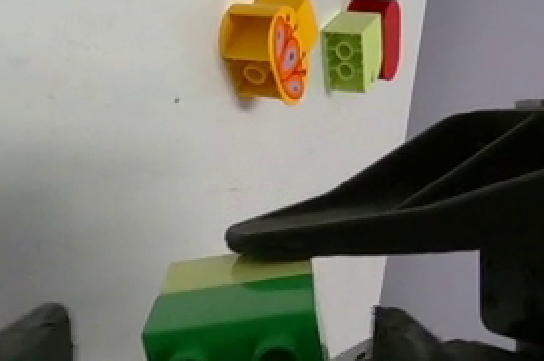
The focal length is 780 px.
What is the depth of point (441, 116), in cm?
82.6
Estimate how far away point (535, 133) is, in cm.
18.1
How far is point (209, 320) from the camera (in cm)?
13.9
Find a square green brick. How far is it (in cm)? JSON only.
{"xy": [352, 34], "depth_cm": 55.2}
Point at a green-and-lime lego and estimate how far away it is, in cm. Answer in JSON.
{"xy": [233, 352], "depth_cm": 13.8}
